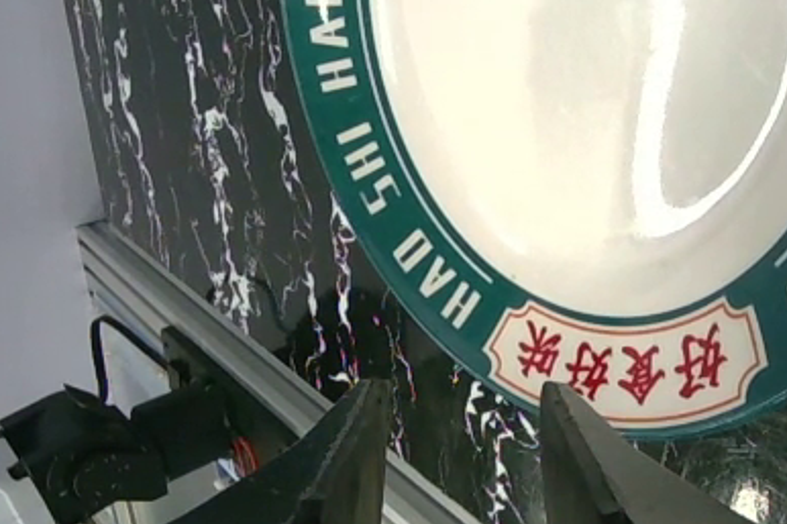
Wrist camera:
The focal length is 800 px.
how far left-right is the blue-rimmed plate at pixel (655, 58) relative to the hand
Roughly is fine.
Right by 45mm
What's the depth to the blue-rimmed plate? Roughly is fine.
185mm
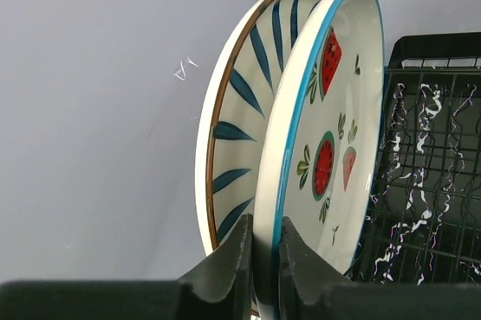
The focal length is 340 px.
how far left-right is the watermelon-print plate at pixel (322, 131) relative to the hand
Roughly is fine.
Right by 31mm
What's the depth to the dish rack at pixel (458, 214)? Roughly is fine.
442mm
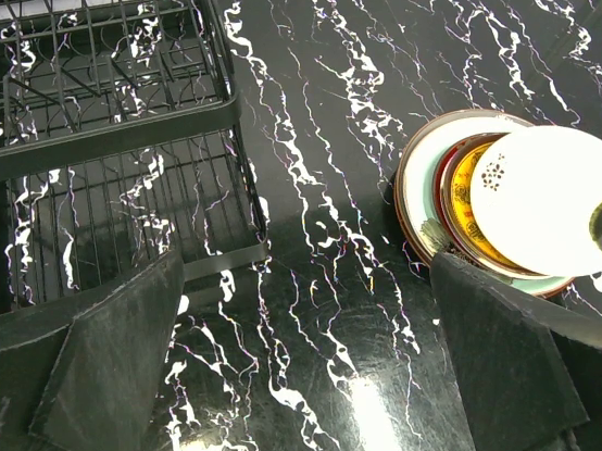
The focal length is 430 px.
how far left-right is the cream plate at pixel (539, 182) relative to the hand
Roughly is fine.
Right by 210mm
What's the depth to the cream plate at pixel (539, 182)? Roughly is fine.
393mm
